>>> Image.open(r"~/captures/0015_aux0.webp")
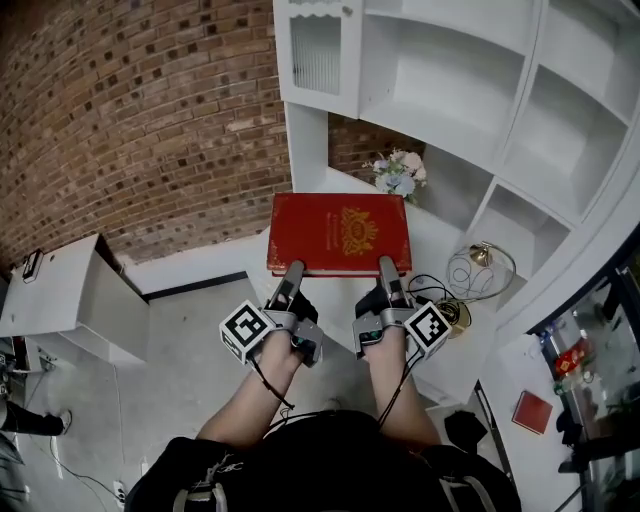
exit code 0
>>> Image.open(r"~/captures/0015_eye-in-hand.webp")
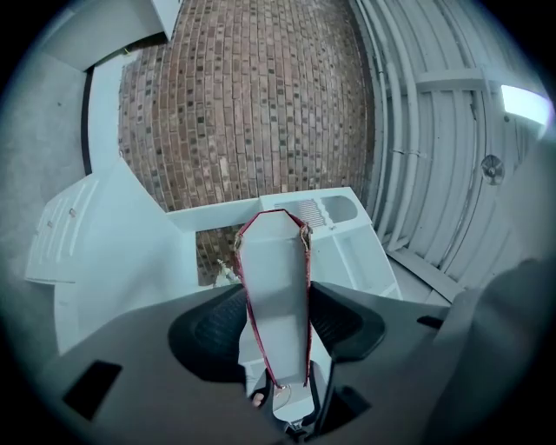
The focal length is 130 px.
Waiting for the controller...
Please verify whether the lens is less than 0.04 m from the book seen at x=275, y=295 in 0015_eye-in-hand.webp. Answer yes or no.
no
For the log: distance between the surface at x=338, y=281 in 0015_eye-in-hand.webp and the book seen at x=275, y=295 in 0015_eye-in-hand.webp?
0.741 m
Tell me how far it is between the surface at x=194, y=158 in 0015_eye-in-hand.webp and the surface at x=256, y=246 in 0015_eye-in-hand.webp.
0.978 m
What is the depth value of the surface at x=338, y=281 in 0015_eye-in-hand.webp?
0.667 m
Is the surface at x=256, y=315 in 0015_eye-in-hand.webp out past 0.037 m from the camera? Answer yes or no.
yes
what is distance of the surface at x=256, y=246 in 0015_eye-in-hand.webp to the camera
0.082 m
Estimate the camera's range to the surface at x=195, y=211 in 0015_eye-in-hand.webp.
0.627 m
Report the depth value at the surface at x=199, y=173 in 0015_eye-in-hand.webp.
0.814 m
